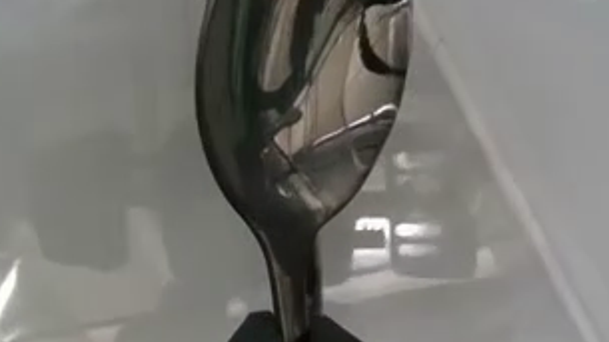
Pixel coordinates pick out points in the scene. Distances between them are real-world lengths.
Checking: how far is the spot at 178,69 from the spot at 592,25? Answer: 8.4 cm
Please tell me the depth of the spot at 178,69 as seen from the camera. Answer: 13.3 cm
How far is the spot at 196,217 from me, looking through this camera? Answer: 13.8 cm
